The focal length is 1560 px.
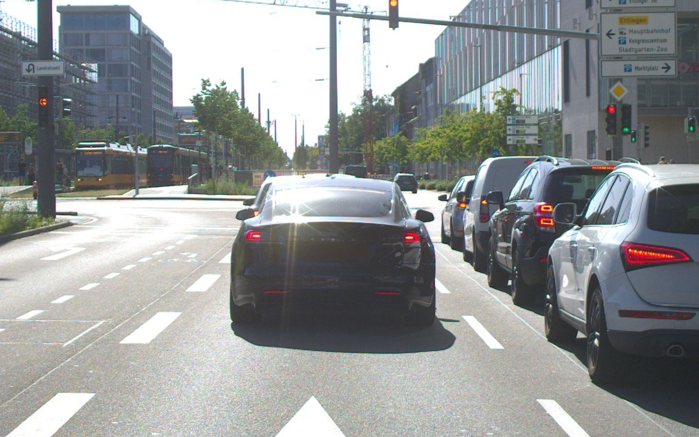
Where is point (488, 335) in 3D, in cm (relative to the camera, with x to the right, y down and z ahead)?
(129, 108, 1456)

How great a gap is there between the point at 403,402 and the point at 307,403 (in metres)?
0.65

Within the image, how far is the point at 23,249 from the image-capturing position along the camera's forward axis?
90.6 feet

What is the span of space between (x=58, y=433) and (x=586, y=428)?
314cm

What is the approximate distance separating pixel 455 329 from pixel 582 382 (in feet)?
12.1

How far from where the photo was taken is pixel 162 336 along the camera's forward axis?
13993 mm

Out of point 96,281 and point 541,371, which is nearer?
point 541,371

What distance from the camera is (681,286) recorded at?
10.7m

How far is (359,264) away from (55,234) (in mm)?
19437

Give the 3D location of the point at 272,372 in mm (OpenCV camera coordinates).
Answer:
(-578, 1142, 11714)

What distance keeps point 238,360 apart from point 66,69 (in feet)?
100

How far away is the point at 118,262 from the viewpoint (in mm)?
24449

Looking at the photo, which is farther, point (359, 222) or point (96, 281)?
point (96, 281)

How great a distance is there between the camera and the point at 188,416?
31.4ft

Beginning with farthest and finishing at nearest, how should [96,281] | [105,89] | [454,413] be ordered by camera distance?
1. [105,89]
2. [96,281]
3. [454,413]

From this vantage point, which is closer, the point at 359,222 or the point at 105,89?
the point at 359,222

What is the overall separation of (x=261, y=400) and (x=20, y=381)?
190 centimetres

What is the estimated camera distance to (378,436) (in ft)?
29.1

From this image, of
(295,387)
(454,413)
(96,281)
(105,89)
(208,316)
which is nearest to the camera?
(454,413)

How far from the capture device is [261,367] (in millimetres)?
11893

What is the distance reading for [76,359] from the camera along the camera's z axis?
485 inches

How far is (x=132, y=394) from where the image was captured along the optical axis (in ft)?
34.3

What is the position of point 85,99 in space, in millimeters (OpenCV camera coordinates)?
(-7087, -3178, 42020)
